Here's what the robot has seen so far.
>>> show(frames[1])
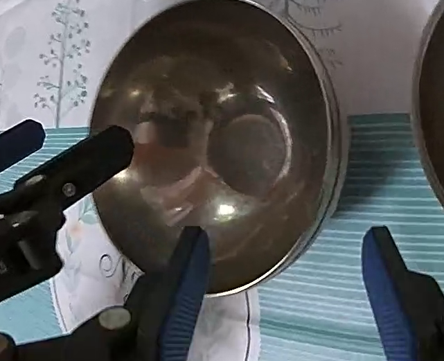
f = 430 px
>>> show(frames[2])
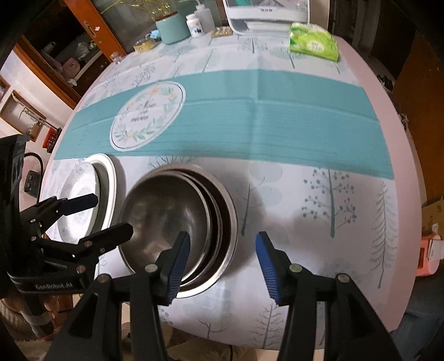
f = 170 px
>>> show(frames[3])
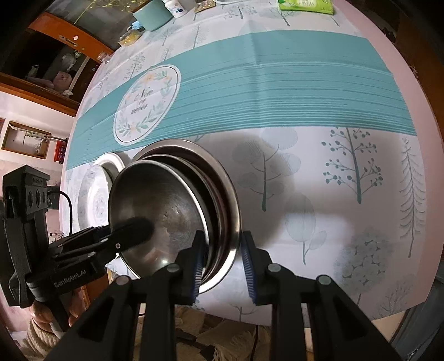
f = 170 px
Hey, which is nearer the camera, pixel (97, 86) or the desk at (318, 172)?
the desk at (318, 172)

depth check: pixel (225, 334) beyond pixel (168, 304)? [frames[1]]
yes

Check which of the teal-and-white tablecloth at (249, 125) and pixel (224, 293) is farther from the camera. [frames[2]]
the teal-and-white tablecloth at (249, 125)

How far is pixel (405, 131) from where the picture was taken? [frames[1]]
0.176 metres

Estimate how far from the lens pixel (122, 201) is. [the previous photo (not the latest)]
0.254 metres

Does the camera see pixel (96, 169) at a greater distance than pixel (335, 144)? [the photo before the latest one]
yes

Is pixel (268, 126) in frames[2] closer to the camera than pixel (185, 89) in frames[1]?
no

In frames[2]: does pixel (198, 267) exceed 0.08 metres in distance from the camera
yes

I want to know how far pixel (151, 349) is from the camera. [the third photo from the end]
0.078 metres

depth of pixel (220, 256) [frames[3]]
0.119 metres

